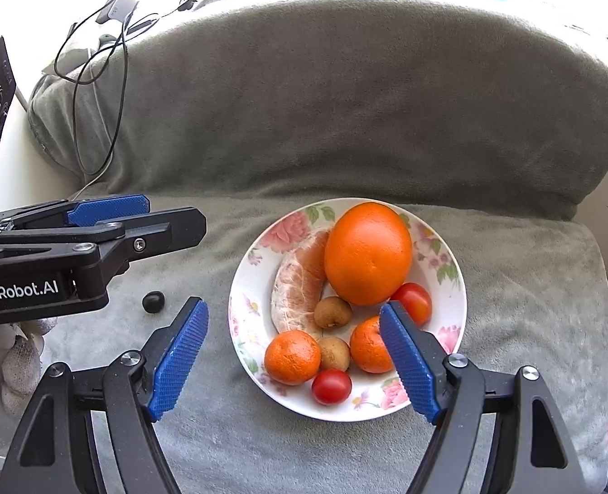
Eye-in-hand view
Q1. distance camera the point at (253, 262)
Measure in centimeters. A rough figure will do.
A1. Roughly 23 cm.

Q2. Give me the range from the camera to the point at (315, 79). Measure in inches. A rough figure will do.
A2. Roughly 8 in.

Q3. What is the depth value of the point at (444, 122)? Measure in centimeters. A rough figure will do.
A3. Roughly 20 cm.

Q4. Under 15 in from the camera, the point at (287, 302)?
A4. Yes.

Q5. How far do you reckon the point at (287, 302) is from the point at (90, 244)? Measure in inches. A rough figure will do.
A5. Roughly 6 in.

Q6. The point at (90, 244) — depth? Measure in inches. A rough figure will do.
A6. Roughly 3 in.

